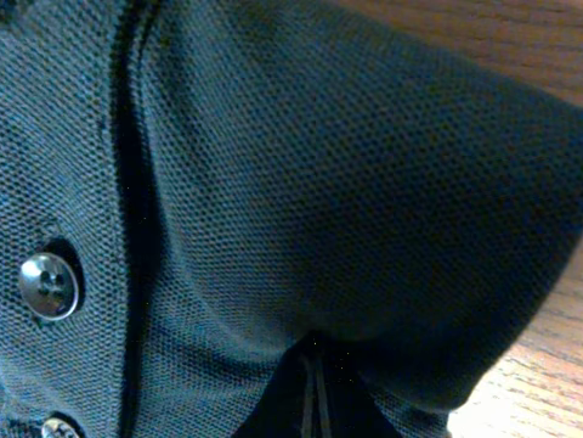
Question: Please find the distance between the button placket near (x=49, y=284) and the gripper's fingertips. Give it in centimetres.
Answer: 6.3cm

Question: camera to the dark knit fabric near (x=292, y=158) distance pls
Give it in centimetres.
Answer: 6.8cm

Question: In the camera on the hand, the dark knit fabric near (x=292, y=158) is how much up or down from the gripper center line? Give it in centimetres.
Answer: 5.2cm up

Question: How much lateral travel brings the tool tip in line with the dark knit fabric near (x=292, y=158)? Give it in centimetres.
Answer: 0.3cm to the left

